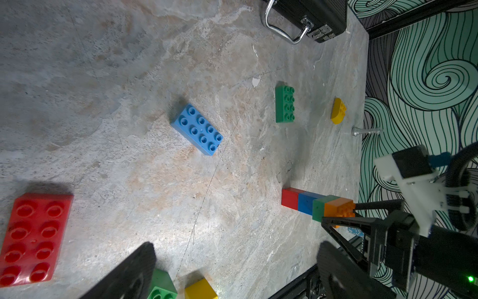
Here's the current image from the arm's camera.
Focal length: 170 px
**Question:** Camera view: the light blue brick at pixel (190, 123) left or right of the gripper?
**Answer:** Relative to the gripper, the light blue brick at pixel (190, 123) is on the left.

**Question:** how far ahead of the gripper tips is the light blue brick at pixel (190, 123) along its axis
**Answer:** The remaining forward travel before the fingers are even with the light blue brick at pixel (190, 123) is 0.138 meters.

